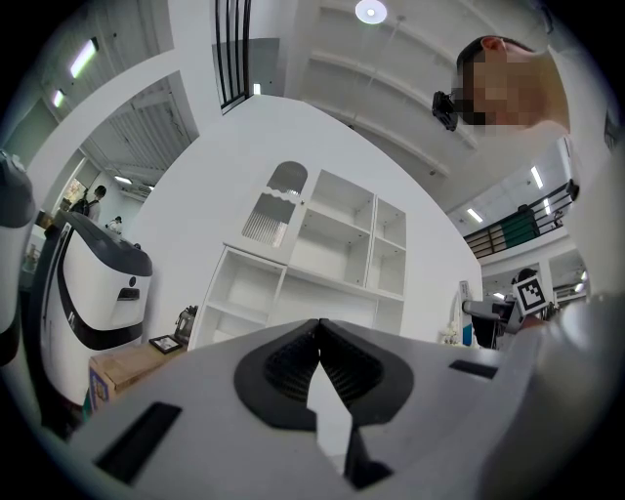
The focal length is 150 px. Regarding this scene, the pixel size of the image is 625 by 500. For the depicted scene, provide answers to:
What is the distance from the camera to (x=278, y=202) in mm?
696

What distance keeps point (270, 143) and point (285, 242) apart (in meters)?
1.181

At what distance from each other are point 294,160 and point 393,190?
1.085m

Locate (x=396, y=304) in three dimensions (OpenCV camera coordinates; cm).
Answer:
(49.2, 34.0, 80.0)

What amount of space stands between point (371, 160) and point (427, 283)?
1.400 meters

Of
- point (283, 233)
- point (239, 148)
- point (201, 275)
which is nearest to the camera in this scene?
point (283, 233)

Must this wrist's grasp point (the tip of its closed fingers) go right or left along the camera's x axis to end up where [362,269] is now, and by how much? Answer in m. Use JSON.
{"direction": "right", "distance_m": 0.244}

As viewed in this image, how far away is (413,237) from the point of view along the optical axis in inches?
48.42

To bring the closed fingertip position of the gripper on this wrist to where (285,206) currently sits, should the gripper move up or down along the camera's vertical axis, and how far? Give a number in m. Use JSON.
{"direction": "up", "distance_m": 0.259}

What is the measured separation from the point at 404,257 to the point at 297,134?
156.0 cm

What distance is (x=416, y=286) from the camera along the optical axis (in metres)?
1.076

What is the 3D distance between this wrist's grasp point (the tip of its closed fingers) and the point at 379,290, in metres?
0.723

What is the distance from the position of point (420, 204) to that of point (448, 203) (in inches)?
201.47

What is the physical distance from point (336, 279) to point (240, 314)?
0.444 m

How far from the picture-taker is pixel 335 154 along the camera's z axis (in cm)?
133.4

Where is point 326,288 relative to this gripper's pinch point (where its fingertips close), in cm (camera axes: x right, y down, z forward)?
(6.1, 20.8, 82.6)

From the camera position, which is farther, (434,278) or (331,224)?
(434,278)

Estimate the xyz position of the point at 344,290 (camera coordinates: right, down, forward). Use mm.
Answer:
(174, 261, 881)

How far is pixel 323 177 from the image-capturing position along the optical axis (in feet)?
2.966

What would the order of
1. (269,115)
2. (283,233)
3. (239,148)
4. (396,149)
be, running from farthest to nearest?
(396,149), (269,115), (239,148), (283,233)

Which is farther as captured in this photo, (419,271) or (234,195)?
(419,271)

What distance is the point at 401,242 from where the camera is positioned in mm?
925

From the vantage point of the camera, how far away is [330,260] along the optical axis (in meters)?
0.963

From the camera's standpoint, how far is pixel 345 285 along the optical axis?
719 millimetres

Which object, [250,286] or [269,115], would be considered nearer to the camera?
[250,286]

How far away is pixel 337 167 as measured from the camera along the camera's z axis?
127.0 centimetres

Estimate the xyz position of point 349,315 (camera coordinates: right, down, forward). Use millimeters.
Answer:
(219, 448, 913)
